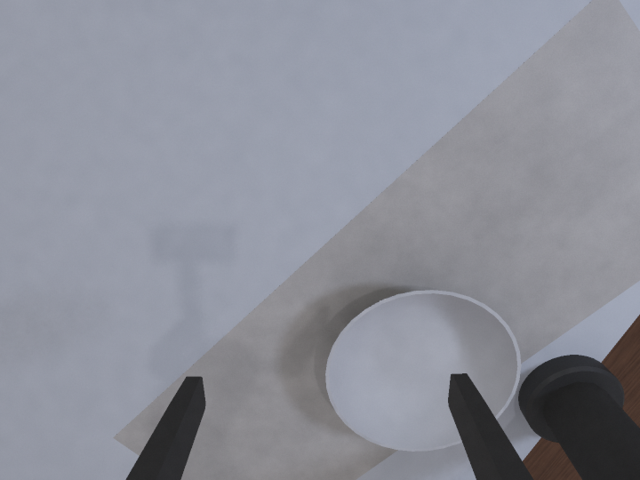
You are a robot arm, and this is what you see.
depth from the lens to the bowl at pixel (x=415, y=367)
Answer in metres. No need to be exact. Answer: It's roughly 0.40m from the lens.
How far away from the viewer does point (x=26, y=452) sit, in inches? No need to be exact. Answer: It's roughly 18in from the lens.
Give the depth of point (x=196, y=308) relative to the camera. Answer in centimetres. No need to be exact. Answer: That's 39cm.
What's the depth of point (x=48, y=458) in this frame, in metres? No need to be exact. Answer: Its depth is about 0.45m.
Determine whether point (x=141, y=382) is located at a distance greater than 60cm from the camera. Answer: no
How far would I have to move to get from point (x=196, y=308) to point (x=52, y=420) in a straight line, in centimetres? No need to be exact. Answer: The distance is about 21cm.
